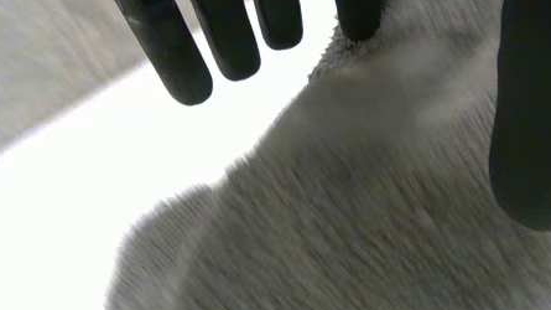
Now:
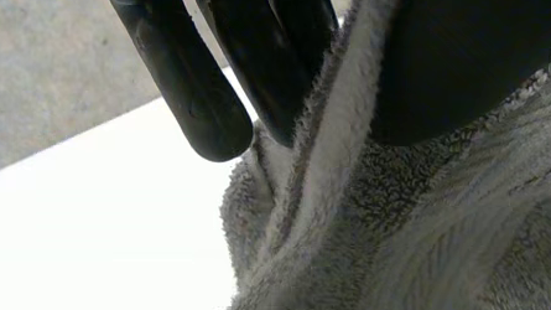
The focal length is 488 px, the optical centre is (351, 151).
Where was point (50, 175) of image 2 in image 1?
out of view
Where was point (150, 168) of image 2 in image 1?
out of view
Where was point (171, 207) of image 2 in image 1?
[4, 289]
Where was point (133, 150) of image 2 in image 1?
out of view
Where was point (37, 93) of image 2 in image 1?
out of view
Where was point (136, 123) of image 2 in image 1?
out of view
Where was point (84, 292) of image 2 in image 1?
out of view
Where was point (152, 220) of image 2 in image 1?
out of view
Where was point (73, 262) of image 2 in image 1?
out of view
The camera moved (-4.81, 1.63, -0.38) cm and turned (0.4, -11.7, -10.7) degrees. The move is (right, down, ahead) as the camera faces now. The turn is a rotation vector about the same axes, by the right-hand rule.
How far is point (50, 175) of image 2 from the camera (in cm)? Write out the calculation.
Same point in image 1: out of view, so can't triangulate
Depth by eye ≈ 58.3 cm
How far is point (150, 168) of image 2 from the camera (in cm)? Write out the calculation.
Same point in image 1: out of view, so can't triangulate
Depth by eye ≈ 52.3 cm
